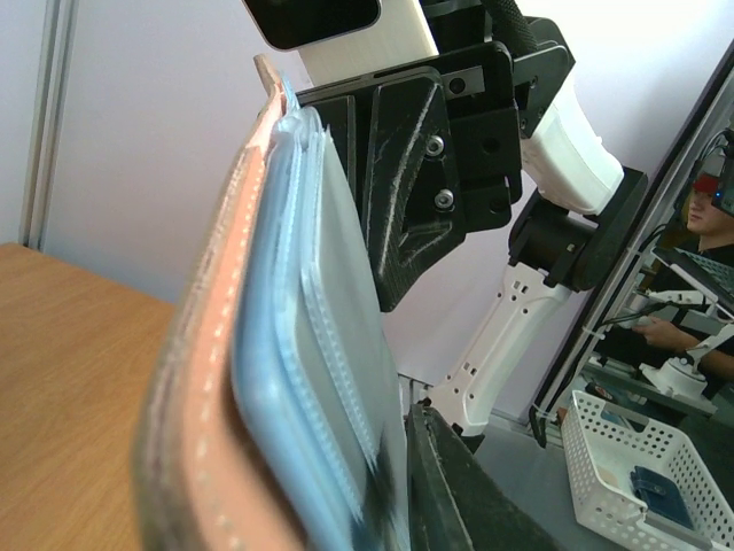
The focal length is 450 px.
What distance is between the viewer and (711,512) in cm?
67.8

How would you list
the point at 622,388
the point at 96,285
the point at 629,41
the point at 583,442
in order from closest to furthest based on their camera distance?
the point at 629,41 < the point at 583,442 < the point at 96,285 < the point at 622,388

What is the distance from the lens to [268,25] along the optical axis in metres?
0.145

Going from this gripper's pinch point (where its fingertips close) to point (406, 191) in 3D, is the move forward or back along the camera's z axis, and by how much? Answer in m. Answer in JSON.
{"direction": "forward", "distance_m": 0.038}

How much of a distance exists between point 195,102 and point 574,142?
62.0cm

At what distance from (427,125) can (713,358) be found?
1497 mm

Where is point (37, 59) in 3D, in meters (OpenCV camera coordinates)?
(-0.530, -0.346, 0.723)

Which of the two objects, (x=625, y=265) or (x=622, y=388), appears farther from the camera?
(x=622, y=388)

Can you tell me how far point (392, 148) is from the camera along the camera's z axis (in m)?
0.137

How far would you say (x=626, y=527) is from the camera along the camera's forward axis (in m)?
0.616

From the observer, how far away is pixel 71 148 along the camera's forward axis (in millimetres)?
787

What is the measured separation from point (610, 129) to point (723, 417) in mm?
1033

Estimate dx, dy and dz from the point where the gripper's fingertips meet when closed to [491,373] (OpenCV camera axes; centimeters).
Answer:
(13.8, 7.6, 39.2)

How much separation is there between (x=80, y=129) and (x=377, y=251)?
857 mm

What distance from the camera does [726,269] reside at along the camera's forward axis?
0.687 meters

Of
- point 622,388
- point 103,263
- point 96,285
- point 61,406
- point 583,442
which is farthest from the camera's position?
point 622,388

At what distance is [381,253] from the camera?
0.396 ft

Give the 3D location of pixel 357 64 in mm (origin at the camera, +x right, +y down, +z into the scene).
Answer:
(-2, -78, 168)

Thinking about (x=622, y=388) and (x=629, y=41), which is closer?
(x=629, y=41)

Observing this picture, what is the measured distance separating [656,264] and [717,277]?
0.282 ft

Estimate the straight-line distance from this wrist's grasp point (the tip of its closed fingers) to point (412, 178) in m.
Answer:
0.076

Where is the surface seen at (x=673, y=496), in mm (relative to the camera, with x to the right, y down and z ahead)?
(515, 372, 737)

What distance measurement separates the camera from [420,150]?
13.9cm

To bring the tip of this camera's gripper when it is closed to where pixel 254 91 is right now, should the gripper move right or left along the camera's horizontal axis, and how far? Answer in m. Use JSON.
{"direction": "left", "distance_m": 0.180}

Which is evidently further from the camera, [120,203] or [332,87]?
[120,203]

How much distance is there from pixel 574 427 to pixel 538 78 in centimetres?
70.9

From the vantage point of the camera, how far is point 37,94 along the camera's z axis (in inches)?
29.24
